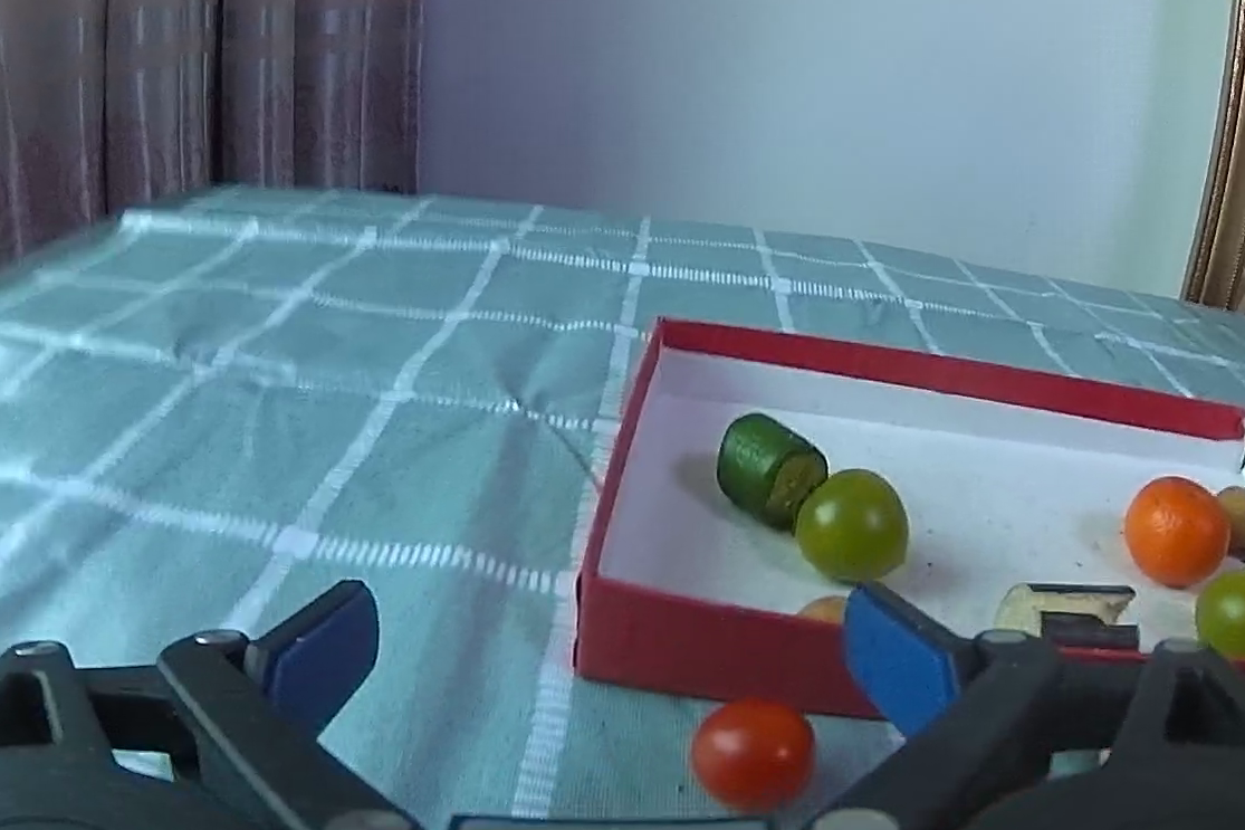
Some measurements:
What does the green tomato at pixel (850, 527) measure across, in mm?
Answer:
33
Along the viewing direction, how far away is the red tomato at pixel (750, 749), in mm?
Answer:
168
